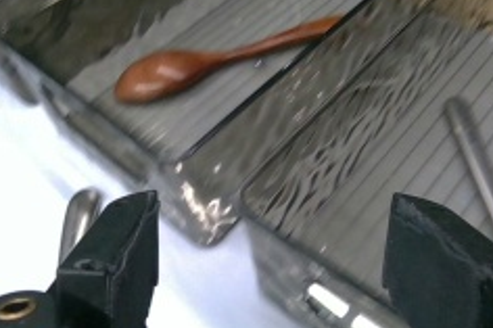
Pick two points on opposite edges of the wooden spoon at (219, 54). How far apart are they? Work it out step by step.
Physical size ≈ 15.9 cm
Edge pixels: (116, 89), (332, 17)
Apparent size = √((332 - 116)² + (89 - 17)²) = 228 px
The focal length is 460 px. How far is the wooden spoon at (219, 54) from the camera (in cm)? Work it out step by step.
Distance = focal length × physical size / apparent size = 460 × 15.9 / 228 = 32.1 cm
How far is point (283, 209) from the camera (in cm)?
20.6
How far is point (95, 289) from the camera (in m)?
0.07
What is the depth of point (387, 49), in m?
0.21
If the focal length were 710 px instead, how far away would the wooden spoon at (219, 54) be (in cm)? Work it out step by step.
Distance = focal length × physical size / apparent size = 710 × 15.9 / 228 = 49.5 cm
